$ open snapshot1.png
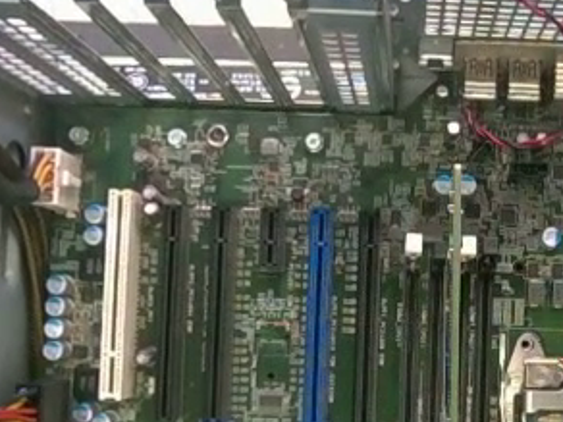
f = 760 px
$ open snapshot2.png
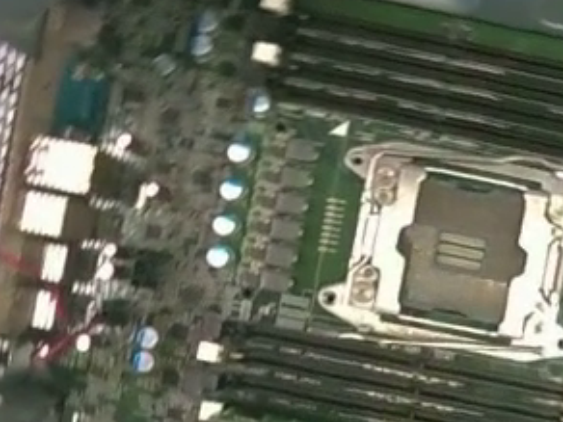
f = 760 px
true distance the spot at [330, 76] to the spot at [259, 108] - 3.1cm
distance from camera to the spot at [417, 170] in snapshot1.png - 32.2cm
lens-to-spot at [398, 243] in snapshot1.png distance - 31.9cm
